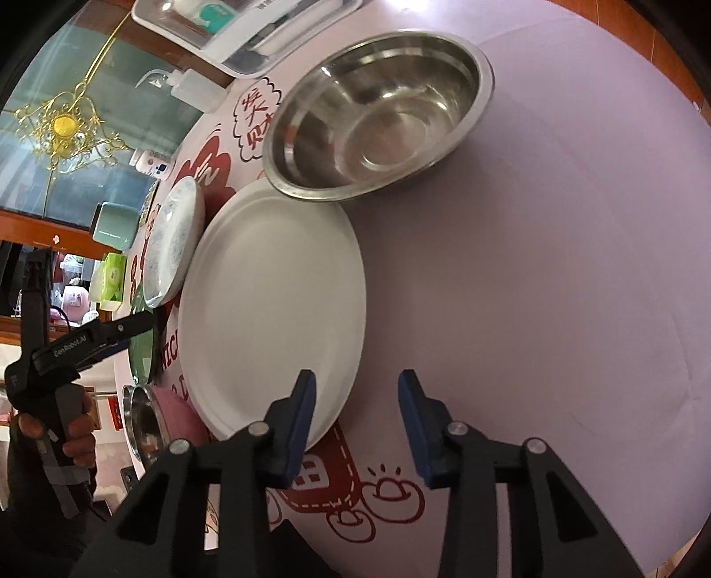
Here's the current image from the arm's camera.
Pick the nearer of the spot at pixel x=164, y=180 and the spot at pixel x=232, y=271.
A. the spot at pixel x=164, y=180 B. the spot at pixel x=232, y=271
B.

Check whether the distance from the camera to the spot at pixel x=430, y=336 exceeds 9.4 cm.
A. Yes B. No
A.

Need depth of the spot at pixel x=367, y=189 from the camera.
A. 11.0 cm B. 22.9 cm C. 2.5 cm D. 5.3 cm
A.

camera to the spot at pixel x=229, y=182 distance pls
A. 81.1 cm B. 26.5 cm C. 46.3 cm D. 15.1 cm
B.

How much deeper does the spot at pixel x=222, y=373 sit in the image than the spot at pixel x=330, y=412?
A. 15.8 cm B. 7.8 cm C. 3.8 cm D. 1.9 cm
B.

